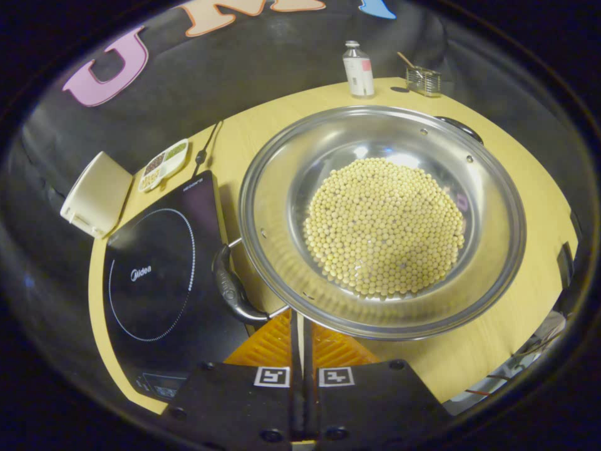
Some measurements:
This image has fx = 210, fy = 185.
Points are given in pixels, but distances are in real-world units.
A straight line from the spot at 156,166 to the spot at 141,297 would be forty centimetres long.
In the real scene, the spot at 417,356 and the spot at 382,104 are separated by fifty-two centimetres, point to point.
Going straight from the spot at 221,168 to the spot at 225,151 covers six centimetres.
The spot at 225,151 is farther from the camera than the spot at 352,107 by seventeen centimetres.
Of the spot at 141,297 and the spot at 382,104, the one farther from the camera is the spot at 382,104.
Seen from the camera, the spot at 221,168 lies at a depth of thirty-five centimetres.
